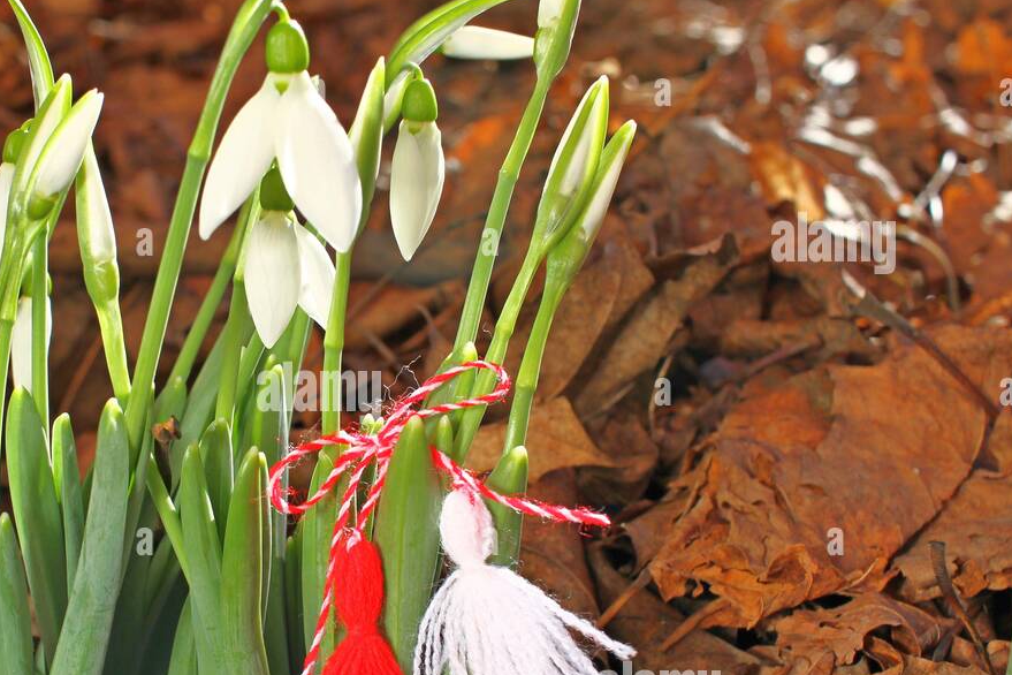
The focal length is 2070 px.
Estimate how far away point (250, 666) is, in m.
0.272
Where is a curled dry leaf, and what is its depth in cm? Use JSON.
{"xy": [831, 475], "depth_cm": 33.2}
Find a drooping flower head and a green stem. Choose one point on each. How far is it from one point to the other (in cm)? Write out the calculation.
Drooping flower head: at (287, 142), depth ≈ 25.7 cm
Green stem: at (173, 260), depth ≈ 27.3 cm
Offset across the image ≈ 2.0 cm
Depth offset = 27.3 − 25.7 = 1.6 cm
Distance = √(offset across the image² + depth offset²) = √(2.0² + 1.6²) = 2.6 cm
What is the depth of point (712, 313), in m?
0.387
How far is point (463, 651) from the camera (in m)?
0.272
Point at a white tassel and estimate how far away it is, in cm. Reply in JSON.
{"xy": [500, 635], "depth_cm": 26.8}
